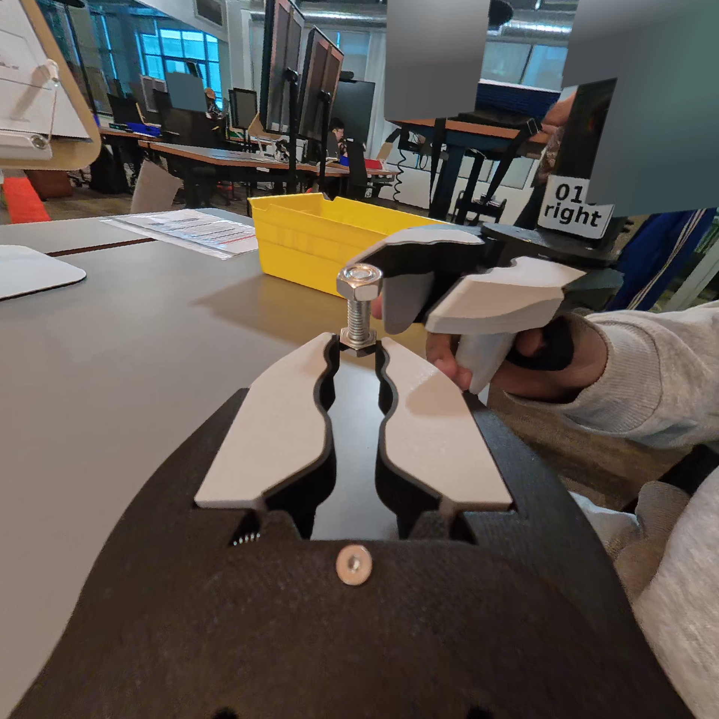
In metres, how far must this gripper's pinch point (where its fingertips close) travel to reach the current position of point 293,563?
0.104

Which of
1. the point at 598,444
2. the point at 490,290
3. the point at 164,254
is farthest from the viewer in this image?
the point at 598,444

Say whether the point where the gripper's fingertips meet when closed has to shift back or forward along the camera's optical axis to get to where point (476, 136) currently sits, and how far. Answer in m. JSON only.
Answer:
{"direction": "forward", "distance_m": 1.222}

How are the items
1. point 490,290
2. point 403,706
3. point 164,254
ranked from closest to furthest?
point 403,706
point 490,290
point 164,254

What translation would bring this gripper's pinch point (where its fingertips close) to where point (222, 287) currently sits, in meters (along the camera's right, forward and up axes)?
(-0.187, 0.271, 0.090)

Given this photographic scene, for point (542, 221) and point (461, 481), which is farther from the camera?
point (542, 221)

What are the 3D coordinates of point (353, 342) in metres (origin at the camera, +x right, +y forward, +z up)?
(-0.003, 0.133, 0.008)

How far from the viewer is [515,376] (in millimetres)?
201

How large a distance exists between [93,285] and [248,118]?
3609 mm

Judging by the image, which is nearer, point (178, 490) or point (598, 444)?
point (178, 490)

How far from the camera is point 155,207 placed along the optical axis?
231.1 cm

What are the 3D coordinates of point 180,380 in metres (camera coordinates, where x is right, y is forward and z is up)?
(-0.151, 0.254, -0.018)

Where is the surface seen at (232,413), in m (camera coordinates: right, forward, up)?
(-0.036, 0.085, -0.015)

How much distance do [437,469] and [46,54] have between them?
52.1 cm

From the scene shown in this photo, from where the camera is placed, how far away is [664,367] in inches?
8.36

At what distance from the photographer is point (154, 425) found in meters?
0.213

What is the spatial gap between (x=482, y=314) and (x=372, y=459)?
0.490 ft

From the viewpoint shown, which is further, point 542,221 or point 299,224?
point 299,224

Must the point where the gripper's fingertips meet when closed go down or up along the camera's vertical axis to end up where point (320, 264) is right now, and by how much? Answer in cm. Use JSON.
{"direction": "up", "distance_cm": 12.3}

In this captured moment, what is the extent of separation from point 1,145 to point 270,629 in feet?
1.422

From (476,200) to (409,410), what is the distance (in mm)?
2689

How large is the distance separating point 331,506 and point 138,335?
0.837 ft

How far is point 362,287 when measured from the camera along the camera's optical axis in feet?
0.371

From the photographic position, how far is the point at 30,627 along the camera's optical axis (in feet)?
0.406

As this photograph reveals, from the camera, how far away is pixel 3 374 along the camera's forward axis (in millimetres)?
230

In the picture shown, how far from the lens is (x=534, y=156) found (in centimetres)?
148.0

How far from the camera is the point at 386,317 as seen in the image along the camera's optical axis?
6.81 inches
